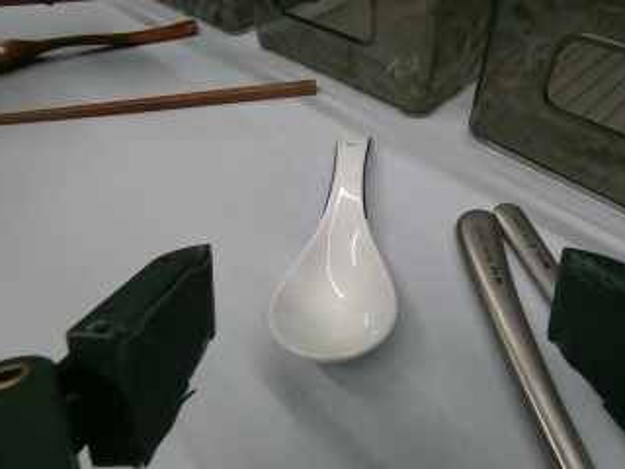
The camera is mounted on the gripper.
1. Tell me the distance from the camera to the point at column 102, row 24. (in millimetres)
366 mm
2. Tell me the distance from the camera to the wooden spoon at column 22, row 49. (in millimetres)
316 mm
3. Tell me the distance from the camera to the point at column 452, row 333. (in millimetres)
145 mm
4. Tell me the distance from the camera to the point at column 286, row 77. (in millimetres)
273 mm
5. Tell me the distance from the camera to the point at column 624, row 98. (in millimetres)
219 mm
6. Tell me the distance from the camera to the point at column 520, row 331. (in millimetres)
137 mm
